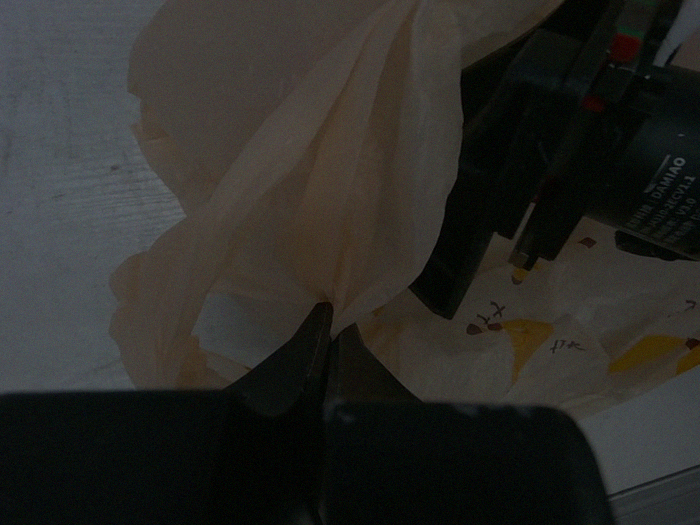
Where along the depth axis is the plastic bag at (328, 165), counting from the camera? 14.5cm
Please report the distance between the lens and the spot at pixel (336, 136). 14.4cm
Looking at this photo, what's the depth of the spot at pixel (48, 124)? 21.1cm
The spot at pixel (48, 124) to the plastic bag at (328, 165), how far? 16.1cm
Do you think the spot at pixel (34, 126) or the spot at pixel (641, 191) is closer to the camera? the spot at pixel (641, 191)
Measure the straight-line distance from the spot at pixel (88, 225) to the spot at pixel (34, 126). 5.4cm
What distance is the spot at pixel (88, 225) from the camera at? 21.8cm
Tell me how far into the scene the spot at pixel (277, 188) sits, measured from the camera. 15.1cm
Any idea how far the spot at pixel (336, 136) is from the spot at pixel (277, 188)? 2.7cm
